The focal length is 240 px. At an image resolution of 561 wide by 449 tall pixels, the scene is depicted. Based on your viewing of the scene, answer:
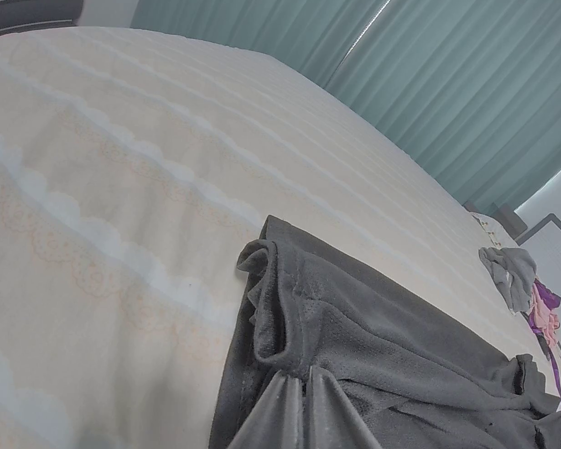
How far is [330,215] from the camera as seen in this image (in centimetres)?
22.8

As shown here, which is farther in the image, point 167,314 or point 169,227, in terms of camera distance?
point 169,227

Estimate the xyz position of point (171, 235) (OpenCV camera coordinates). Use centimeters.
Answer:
(-6.0, 0.5, 12.6)

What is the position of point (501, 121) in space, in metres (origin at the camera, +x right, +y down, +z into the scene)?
(1.435, -0.740, 1.122)

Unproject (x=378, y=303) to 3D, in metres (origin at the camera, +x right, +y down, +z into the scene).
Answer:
(0.068, 0.054, 0.149)

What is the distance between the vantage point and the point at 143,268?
0.104 metres

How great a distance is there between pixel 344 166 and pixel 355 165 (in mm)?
52

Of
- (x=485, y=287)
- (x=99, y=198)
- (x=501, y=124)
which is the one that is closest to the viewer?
(x=99, y=198)

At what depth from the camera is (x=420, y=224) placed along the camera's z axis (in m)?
0.374

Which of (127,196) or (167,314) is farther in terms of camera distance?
(127,196)

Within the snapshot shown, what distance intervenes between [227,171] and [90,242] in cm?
11.7

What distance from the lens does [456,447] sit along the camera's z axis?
0.300ft

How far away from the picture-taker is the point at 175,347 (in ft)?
0.288

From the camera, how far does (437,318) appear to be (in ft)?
0.575

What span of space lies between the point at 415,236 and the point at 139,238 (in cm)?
34.0

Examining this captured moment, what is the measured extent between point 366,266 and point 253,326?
4.04 inches

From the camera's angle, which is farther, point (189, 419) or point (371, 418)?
point (371, 418)

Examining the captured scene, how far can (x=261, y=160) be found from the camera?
0.233m

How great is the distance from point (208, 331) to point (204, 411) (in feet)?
0.115

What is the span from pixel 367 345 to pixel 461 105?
175.3cm

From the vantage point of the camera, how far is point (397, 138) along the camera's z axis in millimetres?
1447

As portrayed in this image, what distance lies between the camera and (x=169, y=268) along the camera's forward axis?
0.367ft

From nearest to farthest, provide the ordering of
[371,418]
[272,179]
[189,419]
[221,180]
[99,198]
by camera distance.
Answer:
[189,419] < [371,418] < [99,198] < [221,180] < [272,179]
